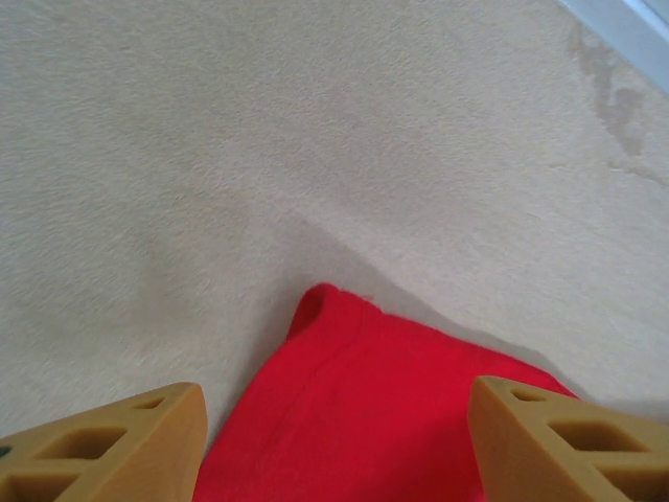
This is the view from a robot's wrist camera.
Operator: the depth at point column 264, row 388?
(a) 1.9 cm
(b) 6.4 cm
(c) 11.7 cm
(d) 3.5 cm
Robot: (c) 11.7 cm
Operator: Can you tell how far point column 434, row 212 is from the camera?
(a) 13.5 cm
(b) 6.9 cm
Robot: (a) 13.5 cm
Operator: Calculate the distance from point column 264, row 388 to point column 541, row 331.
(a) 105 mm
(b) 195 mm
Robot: (a) 105 mm
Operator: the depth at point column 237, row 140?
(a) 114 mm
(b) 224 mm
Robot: (a) 114 mm
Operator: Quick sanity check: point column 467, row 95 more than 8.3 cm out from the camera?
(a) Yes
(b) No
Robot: (a) Yes
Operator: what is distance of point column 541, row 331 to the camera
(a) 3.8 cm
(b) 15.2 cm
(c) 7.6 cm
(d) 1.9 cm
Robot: (b) 15.2 cm
